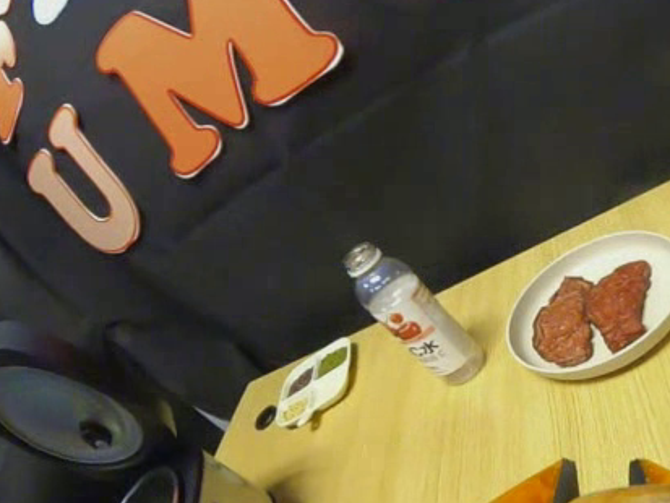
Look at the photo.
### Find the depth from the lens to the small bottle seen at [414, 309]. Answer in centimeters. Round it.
Approximately 53 cm.

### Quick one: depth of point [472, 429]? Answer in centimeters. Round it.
I'd estimate 48 cm.

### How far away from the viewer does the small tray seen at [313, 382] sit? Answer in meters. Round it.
The depth is 0.80 m.

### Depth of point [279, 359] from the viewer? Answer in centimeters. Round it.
The depth is 105 cm.

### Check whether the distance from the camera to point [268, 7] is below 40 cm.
nope

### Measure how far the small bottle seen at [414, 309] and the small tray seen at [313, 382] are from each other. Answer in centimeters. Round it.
About 34 cm.

